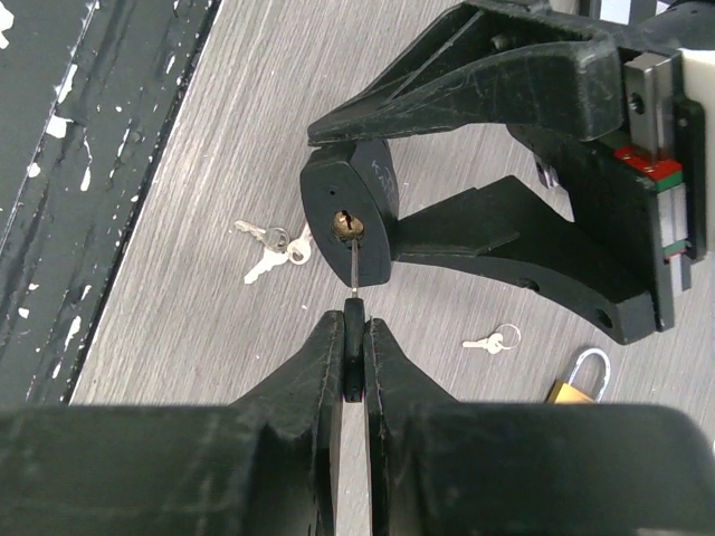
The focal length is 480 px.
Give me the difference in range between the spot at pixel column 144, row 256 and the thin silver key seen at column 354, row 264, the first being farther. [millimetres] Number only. 123
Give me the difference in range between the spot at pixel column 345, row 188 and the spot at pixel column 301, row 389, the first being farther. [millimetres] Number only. 90
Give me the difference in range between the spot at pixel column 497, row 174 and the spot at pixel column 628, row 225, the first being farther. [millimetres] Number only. 282
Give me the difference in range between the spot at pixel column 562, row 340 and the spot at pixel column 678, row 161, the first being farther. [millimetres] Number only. 349
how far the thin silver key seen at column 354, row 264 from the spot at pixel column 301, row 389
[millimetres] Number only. 111
